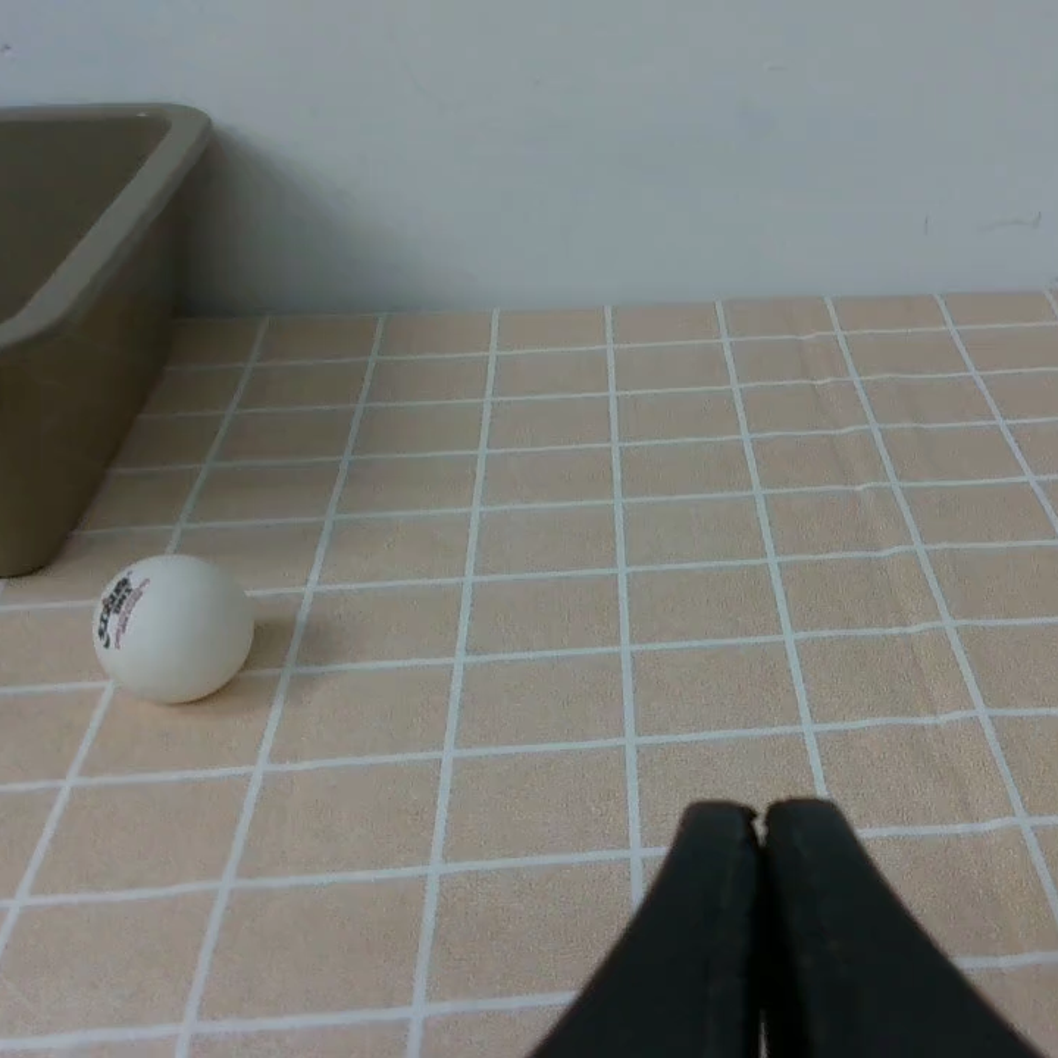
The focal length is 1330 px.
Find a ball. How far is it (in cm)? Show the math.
Location: (177, 607)
Edges: (173, 554), (173, 701)
Apparent size = 701 - 554 = 147 px
Physical size ≈ 3.9 cm
Depth = focal length · physical size / apparent size = 1330 · 3.9 / 147 = 35.3 cm
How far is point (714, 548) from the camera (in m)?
0.428
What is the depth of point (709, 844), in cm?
10.4
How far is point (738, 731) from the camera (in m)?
0.357
